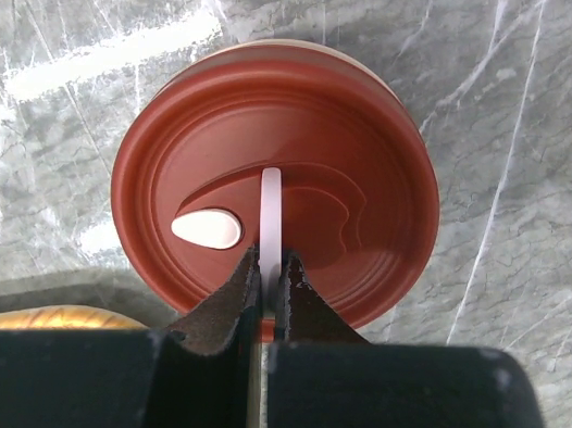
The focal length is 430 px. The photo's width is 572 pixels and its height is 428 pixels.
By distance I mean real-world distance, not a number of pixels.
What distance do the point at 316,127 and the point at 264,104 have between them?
0.017 meters

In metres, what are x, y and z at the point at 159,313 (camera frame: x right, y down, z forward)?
(-0.073, 0.057, 0.248)

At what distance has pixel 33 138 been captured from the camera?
0.669 feet

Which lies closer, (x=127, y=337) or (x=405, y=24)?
(x=127, y=337)

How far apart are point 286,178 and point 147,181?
0.047m

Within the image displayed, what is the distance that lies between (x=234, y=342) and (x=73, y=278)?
0.198m

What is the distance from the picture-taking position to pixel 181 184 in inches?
5.60

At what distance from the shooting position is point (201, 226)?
14.6 cm

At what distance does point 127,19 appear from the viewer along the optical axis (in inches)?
7.20

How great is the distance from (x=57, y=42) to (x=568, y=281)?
297 millimetres

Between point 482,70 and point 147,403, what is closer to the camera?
point 147,403

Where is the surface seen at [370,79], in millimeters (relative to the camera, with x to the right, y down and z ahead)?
(26, -41, 129)

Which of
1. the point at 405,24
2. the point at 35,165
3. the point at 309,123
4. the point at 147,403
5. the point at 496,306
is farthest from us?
the point at 496,306

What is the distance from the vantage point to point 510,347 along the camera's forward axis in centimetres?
26.6

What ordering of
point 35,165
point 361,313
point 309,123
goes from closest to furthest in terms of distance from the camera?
point 309,123 < point 361,313 < point 35,165

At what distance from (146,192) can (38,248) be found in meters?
0.122

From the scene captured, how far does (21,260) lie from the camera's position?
231 millimetres

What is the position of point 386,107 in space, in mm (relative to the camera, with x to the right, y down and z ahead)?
(30, -32, 125)

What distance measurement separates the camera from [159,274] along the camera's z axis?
159 mm

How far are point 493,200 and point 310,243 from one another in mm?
127

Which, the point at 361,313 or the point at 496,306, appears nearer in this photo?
the point at 361,313

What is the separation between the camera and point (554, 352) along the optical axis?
268mm

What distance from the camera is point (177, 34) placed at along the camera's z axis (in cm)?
18.6
